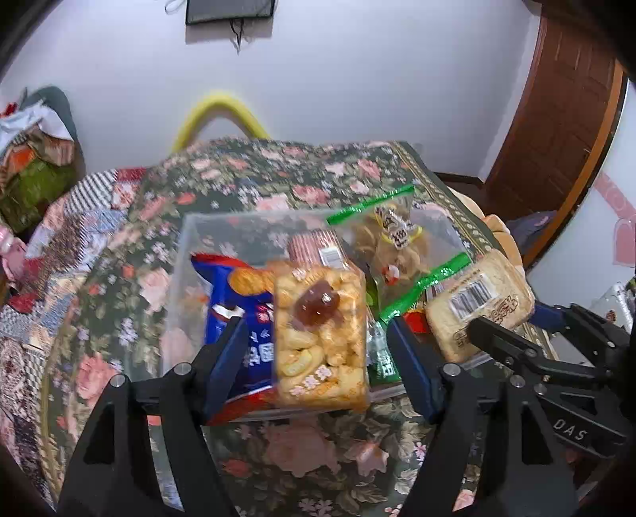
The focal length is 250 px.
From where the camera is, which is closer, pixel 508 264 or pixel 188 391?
pixel 188 391

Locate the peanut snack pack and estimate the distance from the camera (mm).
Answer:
[321, 338], 112 mm

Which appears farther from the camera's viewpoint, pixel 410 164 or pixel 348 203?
pixel 410 164

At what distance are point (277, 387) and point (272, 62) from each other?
1.297 meters

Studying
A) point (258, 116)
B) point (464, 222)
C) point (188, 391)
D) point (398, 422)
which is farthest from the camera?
point (258, 116)

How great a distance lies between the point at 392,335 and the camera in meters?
0.103

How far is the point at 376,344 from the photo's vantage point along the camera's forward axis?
152mm

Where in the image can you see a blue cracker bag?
(242, 294)

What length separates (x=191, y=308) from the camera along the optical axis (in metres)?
0.177

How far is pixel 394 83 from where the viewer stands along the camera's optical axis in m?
1.102

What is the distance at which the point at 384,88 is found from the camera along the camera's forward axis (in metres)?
1.123

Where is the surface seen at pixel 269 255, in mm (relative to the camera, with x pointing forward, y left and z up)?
(248, 50, 2)

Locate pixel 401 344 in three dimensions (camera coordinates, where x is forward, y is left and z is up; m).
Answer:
(0.092, -0.034, -0.036)

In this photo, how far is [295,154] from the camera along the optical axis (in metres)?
0.562

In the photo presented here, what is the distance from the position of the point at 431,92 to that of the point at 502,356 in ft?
5.426

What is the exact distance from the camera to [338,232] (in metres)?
0.209

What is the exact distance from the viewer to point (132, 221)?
0.310 meters

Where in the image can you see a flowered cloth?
(278, 179)

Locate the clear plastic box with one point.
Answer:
(186, 254)

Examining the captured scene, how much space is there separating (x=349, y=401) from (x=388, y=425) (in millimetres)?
102

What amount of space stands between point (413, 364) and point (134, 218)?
1.396ft
